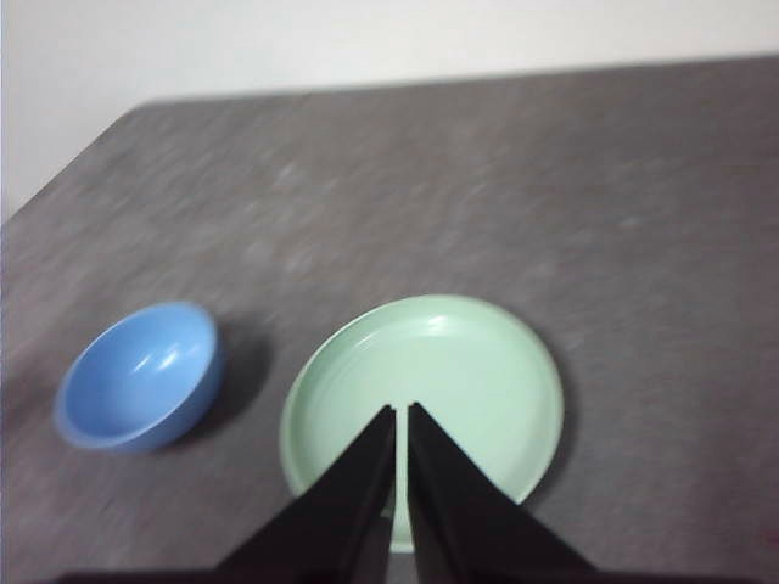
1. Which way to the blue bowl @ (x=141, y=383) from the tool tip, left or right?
left
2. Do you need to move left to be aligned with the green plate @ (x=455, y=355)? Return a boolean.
false
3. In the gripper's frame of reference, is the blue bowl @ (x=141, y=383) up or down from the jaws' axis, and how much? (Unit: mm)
down by 184 mm
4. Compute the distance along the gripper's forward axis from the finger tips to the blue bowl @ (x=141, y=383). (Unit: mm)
325 mm
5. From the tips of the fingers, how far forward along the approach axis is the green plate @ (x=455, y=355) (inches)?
11.1 in
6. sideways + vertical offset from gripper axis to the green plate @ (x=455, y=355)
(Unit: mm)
right by 44 mm, down by 133 mm
